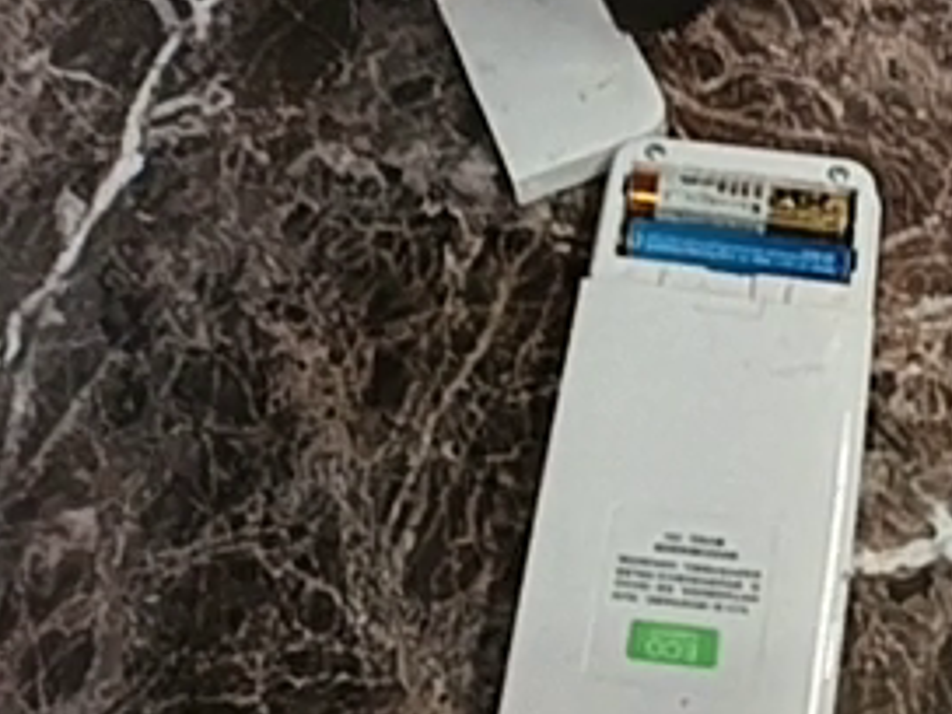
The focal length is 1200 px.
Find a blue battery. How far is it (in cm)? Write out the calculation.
Pixel: (663, 243)
Endpoints: (624, 235), (853, 267)
Apparent size = √((853 - 624)² + (267 - 235)²) = 231 px
Real size ≈ 4.3 cm
Distance = focal length · real size / apparent size = 1200 · 4.3 / 231 = 22.3 cm
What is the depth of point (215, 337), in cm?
23.8
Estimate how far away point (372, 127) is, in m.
0.26
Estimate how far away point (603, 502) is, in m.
0.20
